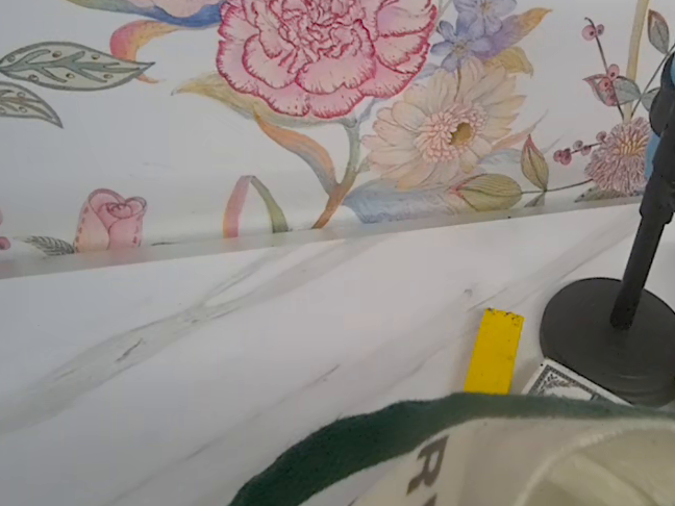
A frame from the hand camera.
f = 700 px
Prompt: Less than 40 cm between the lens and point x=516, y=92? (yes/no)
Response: no

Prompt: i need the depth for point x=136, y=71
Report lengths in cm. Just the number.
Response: 51.6

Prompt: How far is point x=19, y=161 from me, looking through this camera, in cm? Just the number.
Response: 55.0

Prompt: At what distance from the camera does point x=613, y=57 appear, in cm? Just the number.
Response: 55.1

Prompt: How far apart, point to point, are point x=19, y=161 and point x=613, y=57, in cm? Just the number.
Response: 45.5

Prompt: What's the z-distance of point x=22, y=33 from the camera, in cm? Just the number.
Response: 49.4

